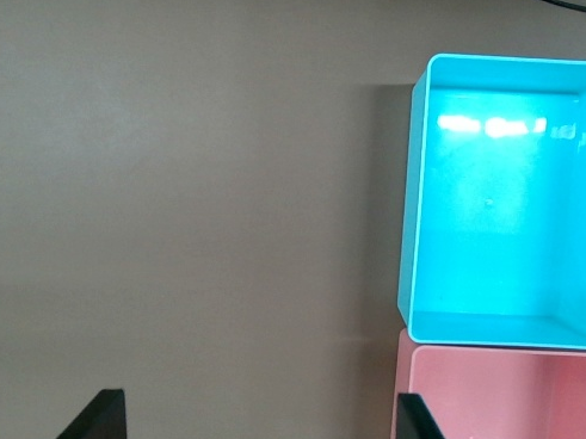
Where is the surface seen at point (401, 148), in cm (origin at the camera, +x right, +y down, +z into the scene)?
(14.2, -9.2, 60.5)

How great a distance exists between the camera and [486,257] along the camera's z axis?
614mm

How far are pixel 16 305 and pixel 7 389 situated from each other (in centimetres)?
12.0

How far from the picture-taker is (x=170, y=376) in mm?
627

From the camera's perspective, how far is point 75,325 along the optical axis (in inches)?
24.48

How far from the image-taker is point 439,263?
0.615 meters

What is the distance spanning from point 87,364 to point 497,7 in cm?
71.8

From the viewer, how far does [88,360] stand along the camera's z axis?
625mm

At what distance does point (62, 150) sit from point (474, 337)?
0.568 metres

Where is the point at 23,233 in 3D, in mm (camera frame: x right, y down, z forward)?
(-360, 19, 613)

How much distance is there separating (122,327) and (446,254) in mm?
449

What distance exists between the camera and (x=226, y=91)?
1.969 ft

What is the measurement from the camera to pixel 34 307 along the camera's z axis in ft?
2.034

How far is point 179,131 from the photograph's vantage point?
60.4 cm

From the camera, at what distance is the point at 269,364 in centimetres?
62.6

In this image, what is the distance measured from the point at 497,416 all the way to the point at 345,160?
0.414m

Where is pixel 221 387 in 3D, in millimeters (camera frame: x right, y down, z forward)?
(-99, 231, 628)

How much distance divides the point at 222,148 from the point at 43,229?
26.3cm
